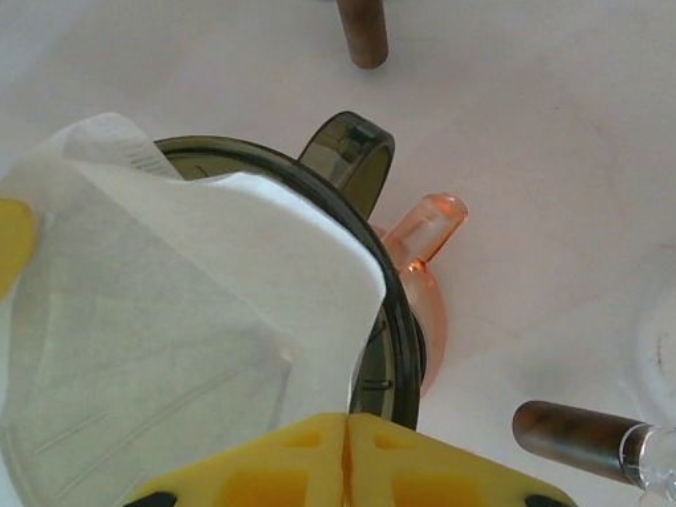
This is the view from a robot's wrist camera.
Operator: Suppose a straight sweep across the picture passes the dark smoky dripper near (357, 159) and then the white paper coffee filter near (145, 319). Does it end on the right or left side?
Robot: Left.
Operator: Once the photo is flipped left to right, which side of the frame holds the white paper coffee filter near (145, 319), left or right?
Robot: Right.
